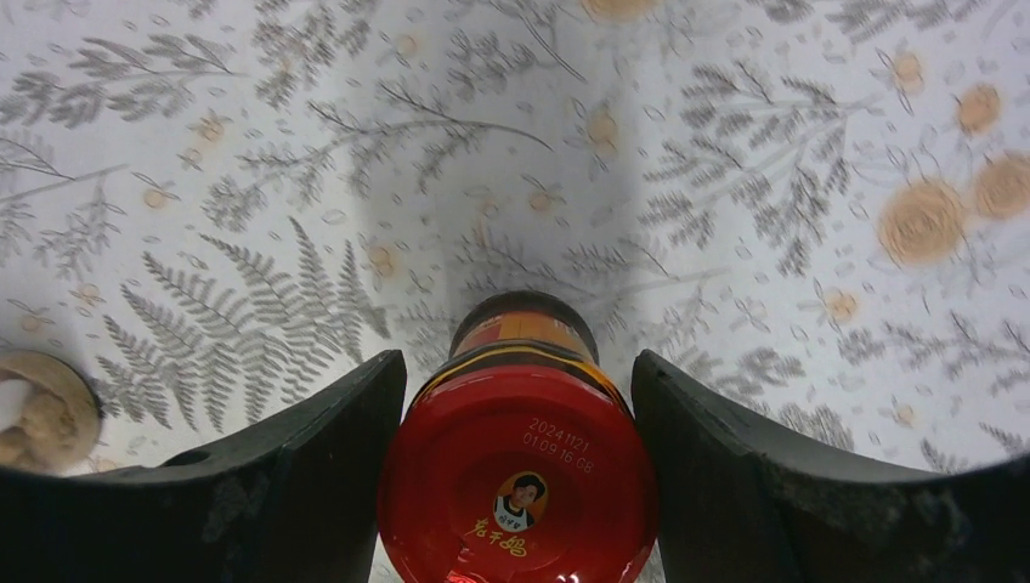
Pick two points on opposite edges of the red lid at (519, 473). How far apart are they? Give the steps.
True span ≈ 6.0 cm
Endpoints: (383, 473), (652, 473)
Apparent span = 652 − 383 = 269 px
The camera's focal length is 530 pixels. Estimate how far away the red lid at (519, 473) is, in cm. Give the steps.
Distance = focal length × true span / apparent span = 530 × 6.0 / 269 = 11.8 cm
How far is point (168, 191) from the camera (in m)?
0.238
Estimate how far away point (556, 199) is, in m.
0.240
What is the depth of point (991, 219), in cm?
24.3
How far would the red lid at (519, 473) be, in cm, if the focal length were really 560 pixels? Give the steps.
Distance = focal length × true span / apparent span = 560 × 6.0 / 269 = 12.5 cm
